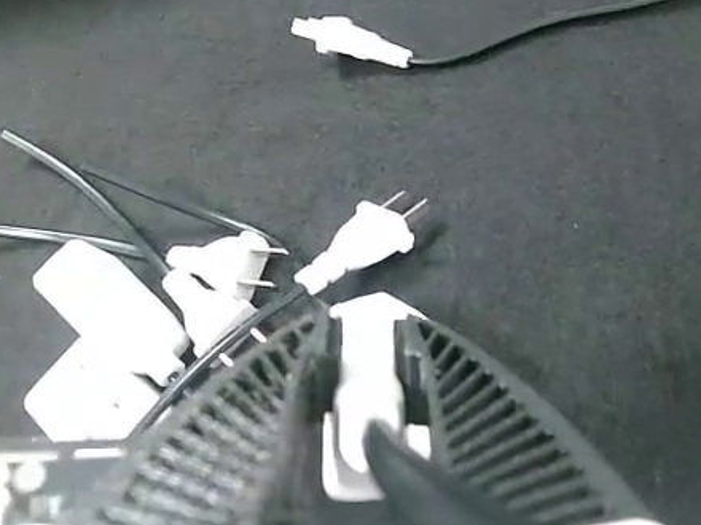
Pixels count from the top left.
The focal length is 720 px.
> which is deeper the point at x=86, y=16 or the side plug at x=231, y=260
the point at x=86, y=16
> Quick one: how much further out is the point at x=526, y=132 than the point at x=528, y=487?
15.4 cm
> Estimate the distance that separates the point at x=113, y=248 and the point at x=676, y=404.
20.0 cm
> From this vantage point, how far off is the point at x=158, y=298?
26.3 cm
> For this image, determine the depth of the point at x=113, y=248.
27.9 cm
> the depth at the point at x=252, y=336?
23.9 cm
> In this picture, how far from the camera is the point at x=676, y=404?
19.2 cm
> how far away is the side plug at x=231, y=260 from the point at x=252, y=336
2.8 cm
